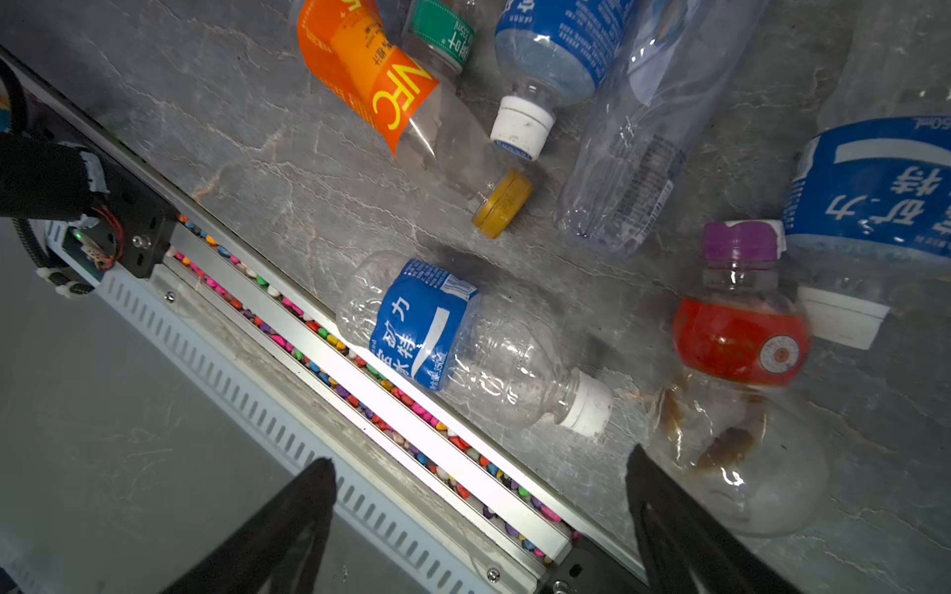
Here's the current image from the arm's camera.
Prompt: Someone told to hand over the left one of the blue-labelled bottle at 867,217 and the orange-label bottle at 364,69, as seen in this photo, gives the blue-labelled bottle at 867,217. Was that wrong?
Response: Yes.

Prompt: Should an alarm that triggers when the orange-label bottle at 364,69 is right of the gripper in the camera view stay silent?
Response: Yes.

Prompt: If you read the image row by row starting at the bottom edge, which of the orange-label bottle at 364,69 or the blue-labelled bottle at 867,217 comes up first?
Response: The blue-labelled bottle.

